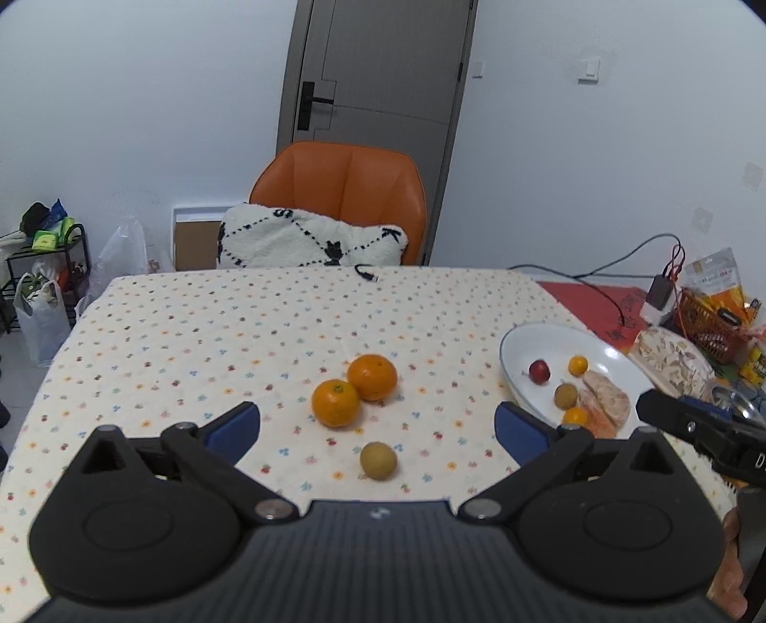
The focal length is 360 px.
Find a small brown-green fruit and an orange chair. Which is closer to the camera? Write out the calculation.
Small brown-green fruit: pixel (378, 460), depth ≈ 23.7 cm
Orange chair: pixel (345, 192), depth ≈ 95.9 cm
Compare the depths: 23.7 < 95.9
Answer: small brown-green fruit
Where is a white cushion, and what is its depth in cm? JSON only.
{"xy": [311, 240], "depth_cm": 85.3}
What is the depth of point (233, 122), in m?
1.348
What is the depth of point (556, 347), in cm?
40.0
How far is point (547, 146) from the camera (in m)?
1.110
